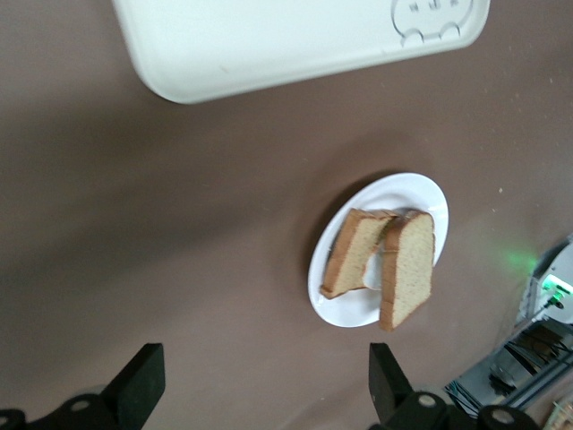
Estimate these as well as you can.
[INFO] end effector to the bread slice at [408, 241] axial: 25 cm
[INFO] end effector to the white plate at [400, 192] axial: 26 cm
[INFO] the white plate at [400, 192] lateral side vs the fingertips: right
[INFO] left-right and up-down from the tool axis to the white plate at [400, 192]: right by 15 cm / up by 7 cm
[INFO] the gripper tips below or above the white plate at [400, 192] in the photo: below
